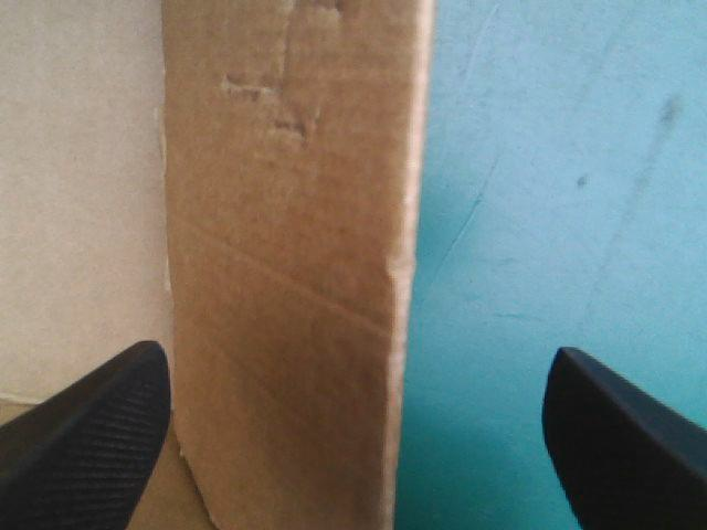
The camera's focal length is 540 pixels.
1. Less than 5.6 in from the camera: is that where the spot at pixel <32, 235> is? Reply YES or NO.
NO
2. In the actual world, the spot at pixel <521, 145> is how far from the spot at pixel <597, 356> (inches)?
3.4 in
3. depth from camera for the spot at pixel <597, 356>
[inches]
8.2 in
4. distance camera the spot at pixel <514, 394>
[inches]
8.4 in
